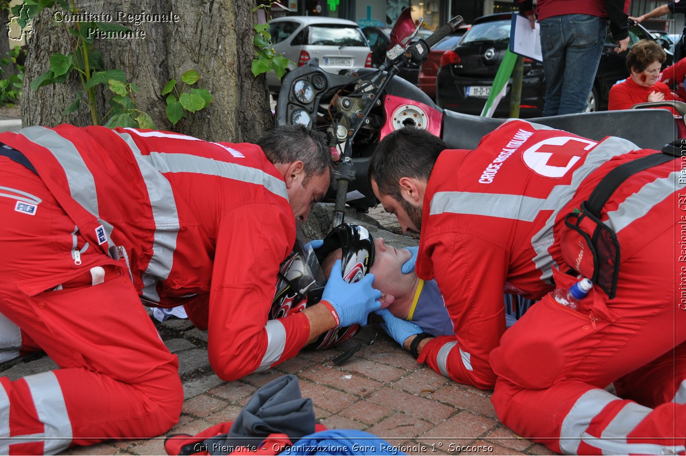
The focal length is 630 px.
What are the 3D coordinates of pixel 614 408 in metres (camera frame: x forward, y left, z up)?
(1.99, -0.85, -0.57)

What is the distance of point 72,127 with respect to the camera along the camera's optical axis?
254cm

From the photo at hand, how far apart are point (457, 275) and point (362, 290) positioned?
66 cm

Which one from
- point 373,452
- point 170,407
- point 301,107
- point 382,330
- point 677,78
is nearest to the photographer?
point 373,452

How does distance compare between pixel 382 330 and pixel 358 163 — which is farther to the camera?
pixel 358 163

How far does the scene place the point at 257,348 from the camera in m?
2.46

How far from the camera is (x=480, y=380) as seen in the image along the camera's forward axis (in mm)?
2540

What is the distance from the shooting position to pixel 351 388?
261cm

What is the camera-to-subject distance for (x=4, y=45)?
12299 millimetres

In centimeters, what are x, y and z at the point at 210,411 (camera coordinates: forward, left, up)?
(242, 51, -70)

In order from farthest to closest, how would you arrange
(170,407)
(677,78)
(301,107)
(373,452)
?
1. (677,78)
2. (301,107)
3. (170,407)
4. (373,452)

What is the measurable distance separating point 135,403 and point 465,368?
1.27 metres

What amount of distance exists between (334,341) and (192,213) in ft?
3.03

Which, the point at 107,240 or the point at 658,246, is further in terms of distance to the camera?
the point at 107,240

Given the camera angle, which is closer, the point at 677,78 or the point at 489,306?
the point at 489,306

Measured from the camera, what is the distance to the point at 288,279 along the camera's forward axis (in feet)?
9.62

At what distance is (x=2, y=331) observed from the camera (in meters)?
2.69

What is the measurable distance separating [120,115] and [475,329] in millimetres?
2173

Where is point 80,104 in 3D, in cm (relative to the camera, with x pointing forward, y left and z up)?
(360, 149, 70)

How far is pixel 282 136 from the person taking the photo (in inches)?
115

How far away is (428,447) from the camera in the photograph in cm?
216

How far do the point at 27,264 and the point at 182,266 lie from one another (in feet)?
2.07

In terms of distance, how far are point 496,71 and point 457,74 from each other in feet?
1.72
